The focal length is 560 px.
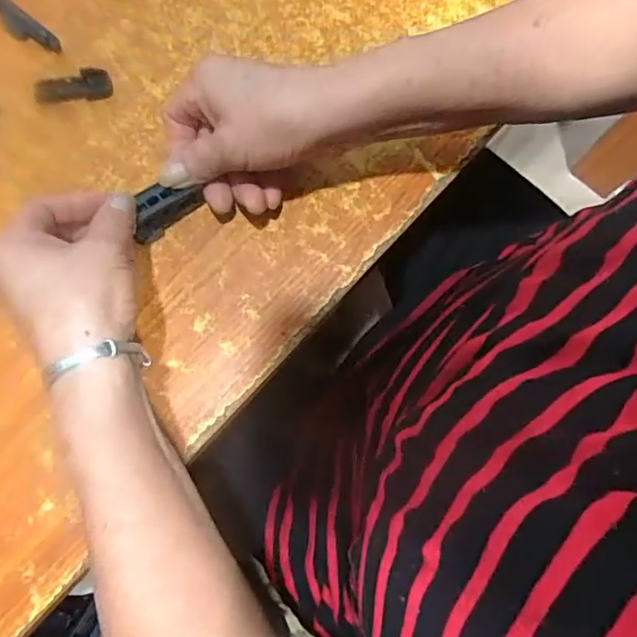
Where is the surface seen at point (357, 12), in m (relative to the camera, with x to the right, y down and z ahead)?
(0.027, -0.221, 0.412)

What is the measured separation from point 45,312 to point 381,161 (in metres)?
0.234

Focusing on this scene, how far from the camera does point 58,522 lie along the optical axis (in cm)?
33.4

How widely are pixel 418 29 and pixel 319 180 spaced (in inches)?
5.44

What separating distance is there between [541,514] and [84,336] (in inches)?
8.08

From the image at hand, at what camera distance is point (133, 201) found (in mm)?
337

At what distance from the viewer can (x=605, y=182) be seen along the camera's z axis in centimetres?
51.6

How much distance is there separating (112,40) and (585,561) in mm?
423

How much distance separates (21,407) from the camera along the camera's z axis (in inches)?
13.75

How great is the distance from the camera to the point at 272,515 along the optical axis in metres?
0.433

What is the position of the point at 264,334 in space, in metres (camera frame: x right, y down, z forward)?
(-0.035, 0.010, 0.362)

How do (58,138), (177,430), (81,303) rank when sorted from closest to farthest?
(81,303)
(177,430)
(58,138)

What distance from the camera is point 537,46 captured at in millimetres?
282

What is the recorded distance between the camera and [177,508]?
0.260m

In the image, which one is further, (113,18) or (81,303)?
(113,18)

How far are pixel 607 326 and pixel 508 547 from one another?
0.302ft

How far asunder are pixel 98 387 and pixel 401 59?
0.221 metres

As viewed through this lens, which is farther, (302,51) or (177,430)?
(302,51)

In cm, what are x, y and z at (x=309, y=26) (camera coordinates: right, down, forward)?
(-0.7, -21.0, 40.9)

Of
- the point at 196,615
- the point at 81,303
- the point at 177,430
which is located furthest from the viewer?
the point at 177,430

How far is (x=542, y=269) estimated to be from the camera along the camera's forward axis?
0.255 metres

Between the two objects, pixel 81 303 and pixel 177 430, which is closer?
pixel 81 303

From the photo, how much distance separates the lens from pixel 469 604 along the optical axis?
0.572ft
